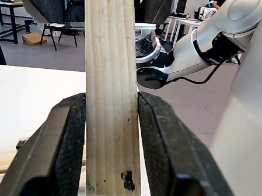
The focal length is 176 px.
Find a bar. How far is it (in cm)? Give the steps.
Position in the image: (109, 80)
Opposite edges: (85, 67), (135, 67)
Size in the image = 135 - 85 = 50 px
Actual size: about 2.7 cm
Distance = focal length * actual size / size in the image = 176 * 2.7 / 50 = 9.5 cm
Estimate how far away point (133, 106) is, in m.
0.092
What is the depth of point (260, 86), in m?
0.251
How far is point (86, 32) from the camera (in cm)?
9.8
